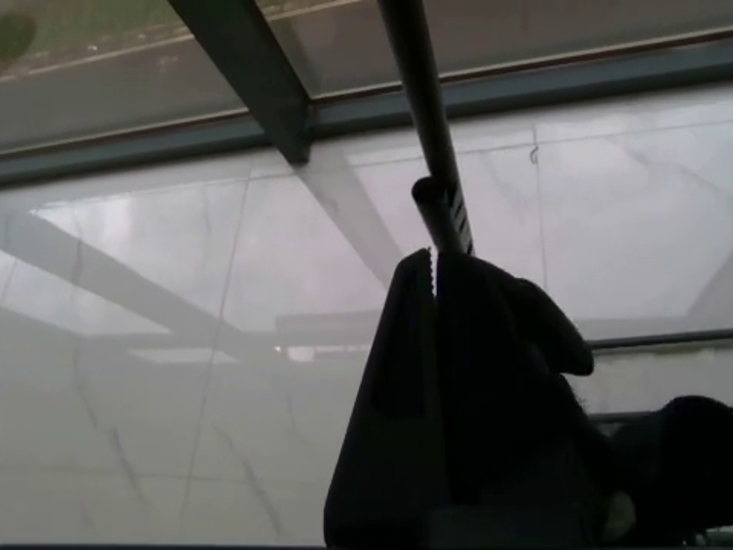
**Give the depth of the spot at (8, 298) relative to the camera.**
133 cm.

**Which sits in front relative to the camera, the spot at (106, 132) or the spot at (610, 95)?**
The spot at (610, 95).

**distance camera the spot at (298, 113)**
114 cm.

